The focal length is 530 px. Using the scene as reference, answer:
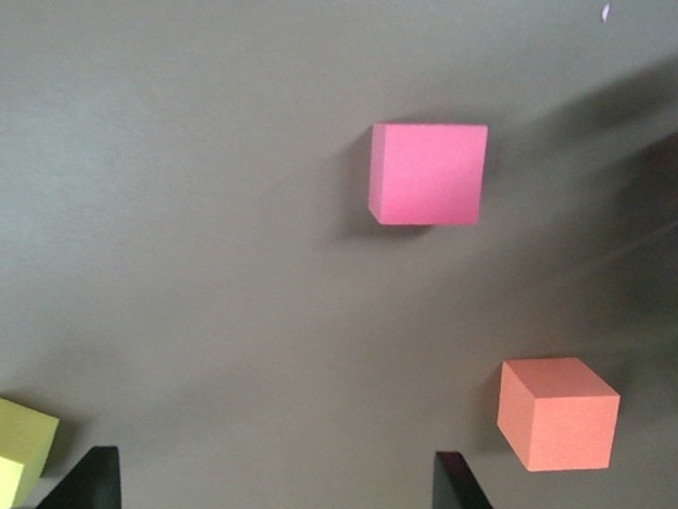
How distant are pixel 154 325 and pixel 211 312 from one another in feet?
0.147

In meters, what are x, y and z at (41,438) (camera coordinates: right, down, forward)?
(-0.227, 0.140, 0.387)

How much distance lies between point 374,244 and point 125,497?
11.91 inches

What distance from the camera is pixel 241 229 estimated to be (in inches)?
15.12

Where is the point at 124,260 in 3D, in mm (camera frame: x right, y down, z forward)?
(-158, 4, 384)

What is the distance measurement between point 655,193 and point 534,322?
0.415 ft

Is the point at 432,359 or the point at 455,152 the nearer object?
the point at 455,152

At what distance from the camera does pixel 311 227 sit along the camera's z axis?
38.8 centimetres

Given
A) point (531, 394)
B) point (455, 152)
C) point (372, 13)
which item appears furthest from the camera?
point (531, 394)

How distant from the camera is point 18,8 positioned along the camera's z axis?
33.6 cm

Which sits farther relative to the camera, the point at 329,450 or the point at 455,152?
the point at 329,450

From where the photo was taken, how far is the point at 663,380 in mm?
442

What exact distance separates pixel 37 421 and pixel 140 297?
132 mm

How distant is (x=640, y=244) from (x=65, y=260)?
42.7 centimetres

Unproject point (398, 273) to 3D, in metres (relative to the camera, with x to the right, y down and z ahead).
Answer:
(0.044, 0.014, 0.401)

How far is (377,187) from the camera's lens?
1.129ft

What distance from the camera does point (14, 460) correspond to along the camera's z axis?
357 mm

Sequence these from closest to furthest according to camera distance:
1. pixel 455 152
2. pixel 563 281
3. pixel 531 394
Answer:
pixel 455 152
pixel 531 394
pixel 563 281

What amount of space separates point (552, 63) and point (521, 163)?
67 mm

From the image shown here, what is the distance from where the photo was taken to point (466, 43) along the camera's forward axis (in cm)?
36.3

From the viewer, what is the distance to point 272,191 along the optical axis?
37.9cm

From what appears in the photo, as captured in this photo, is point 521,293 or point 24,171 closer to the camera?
point 24,171

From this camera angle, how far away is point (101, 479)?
0.131 metres
